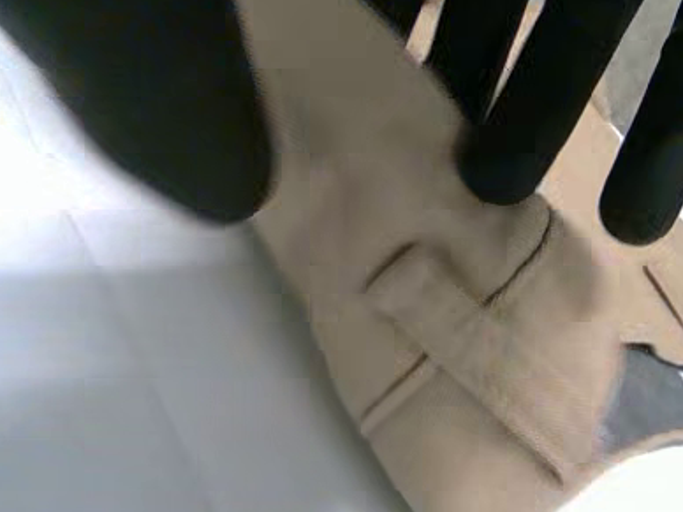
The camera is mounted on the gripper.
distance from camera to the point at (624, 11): 12.7 centimeters.
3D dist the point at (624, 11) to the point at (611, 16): 0.3 centimeters.
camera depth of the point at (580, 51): 12.7 centimeters.
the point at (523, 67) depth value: 13.1 centimeters.
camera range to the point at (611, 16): 12.6 centimeters.
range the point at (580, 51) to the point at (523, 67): 1.1 centimeters.
